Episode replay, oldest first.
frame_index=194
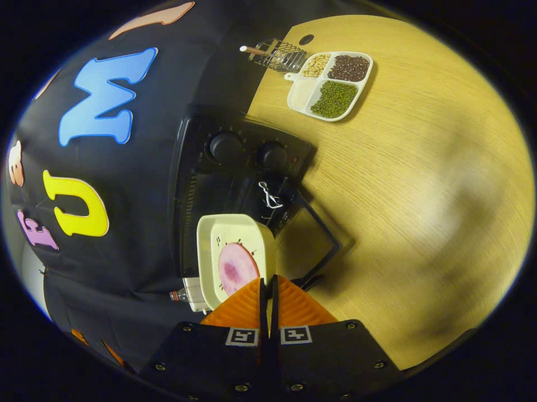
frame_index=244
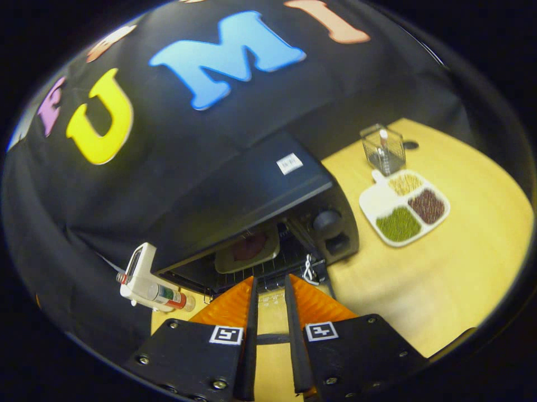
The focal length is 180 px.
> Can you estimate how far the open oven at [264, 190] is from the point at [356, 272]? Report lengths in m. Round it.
0.22 m
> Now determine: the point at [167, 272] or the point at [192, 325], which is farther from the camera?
The point at [167, 272]
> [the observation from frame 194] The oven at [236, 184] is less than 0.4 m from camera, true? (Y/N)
Y
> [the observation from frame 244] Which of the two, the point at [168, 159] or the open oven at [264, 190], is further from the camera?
The point at [168, 159]
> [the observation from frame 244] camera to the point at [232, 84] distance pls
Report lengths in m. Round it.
0.35 m
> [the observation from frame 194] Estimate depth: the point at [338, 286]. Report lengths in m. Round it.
0.22 m
